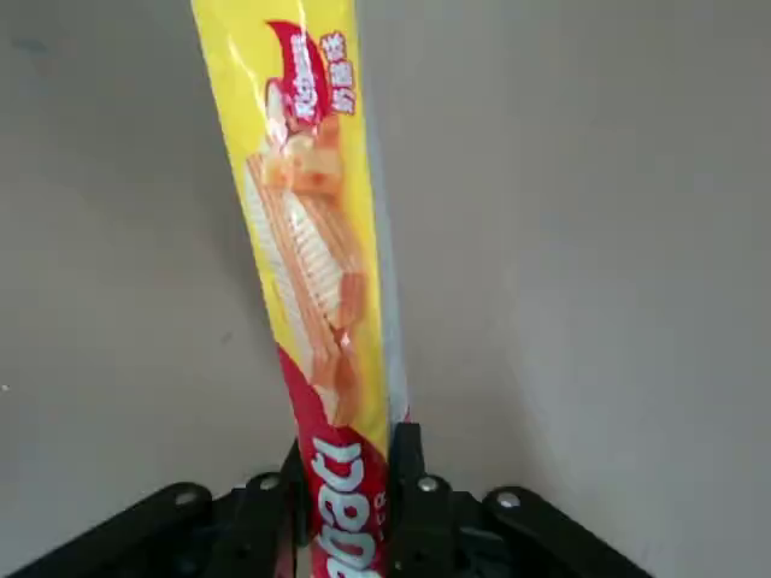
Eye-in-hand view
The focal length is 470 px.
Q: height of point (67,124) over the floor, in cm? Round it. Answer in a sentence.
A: Point (67,124) is 0 centimetres above the floor.
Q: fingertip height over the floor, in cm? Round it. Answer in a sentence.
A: The fingertips are 16 centimetres off the floor.
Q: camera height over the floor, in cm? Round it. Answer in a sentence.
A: The camera is 30 centimetres above the floor.
